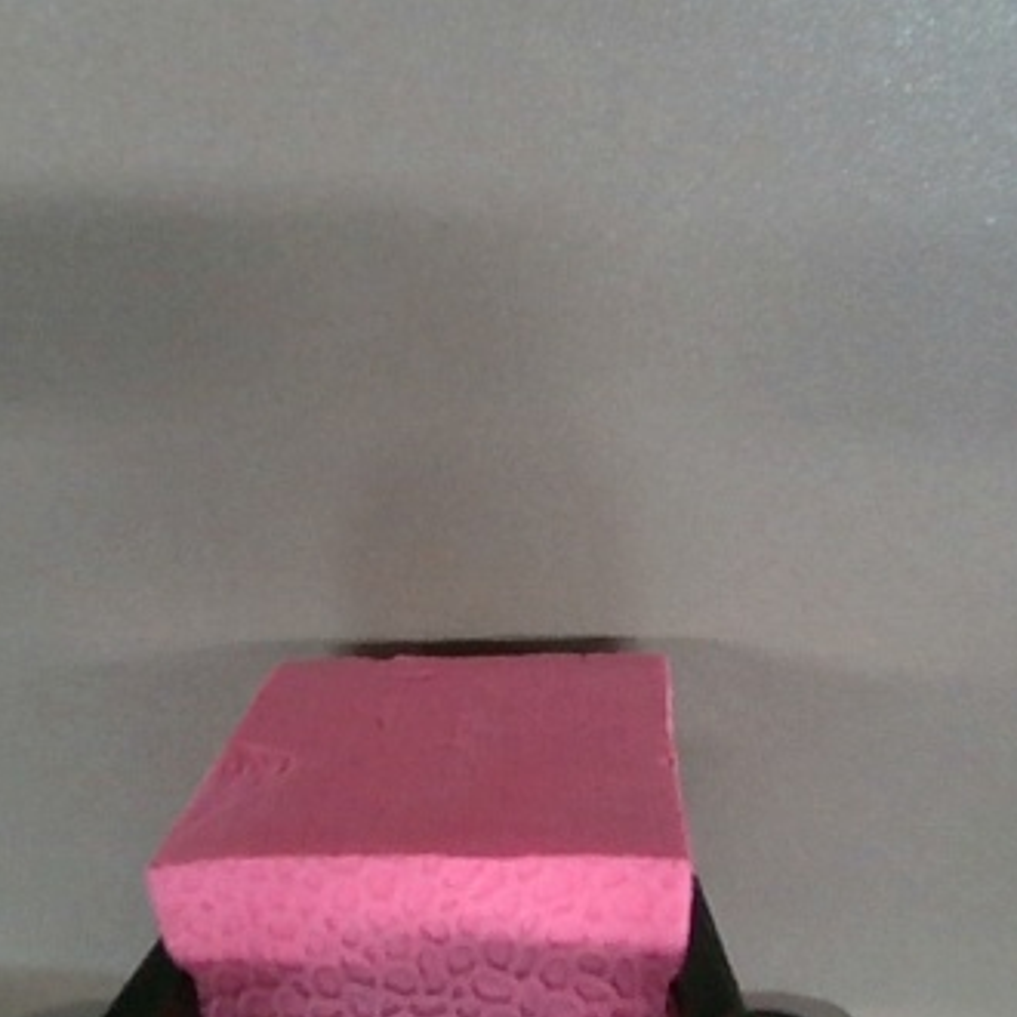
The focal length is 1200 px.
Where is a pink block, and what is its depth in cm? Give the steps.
Pixel: (417, 889)
Edges: (172, 950), (687, 939)
Size in pixels = sqrt((687 - 172)^2 + (950 - 939)^2) = 515 px
Real size ≈ 5.6 cm
Depth = focal length * real size / size in pixels = 1200 * 5.6 / 515 = 13.0 cm
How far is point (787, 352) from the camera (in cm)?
17.2
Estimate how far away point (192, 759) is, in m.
0.20
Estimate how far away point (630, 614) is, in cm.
18.5
